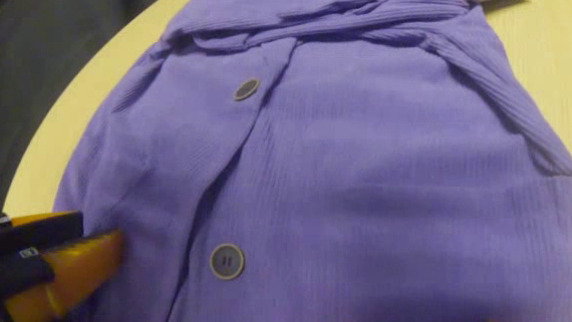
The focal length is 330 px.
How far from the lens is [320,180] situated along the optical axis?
0.559ft

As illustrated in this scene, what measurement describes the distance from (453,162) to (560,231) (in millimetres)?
67

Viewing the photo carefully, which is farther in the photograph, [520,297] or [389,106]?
[389,106]

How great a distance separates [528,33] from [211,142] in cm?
26.8

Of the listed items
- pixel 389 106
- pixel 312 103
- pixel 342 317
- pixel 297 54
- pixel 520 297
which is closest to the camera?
pixel 520 297

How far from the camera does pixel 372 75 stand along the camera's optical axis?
203 mm

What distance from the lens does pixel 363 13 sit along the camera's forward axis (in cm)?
22.7

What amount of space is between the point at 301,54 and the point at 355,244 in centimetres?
17.8

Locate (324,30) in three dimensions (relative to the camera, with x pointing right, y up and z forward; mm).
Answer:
(21, 116, 237)

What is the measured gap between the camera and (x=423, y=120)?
167mm

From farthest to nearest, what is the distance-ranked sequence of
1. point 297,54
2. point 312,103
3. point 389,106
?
point 297,54 → point 312,103 → point 389,106

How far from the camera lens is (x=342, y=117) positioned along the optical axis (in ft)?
0.625

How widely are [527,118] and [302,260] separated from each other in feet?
0.469

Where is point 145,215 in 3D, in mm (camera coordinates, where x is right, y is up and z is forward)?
(-96, -34, 196)

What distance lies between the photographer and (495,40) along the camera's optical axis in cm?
17.2

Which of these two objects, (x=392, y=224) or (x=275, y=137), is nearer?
(x=392, y=224)

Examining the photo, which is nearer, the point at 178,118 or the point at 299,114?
the point at 299,114

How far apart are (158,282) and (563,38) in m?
0.366

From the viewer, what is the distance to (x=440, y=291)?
0.113m

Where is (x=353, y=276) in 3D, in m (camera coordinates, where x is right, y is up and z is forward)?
(0.028, -0.059, 0.134)

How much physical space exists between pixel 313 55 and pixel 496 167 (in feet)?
0.550

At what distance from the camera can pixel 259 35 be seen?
27.2 cm

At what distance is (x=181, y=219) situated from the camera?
0.185 metres
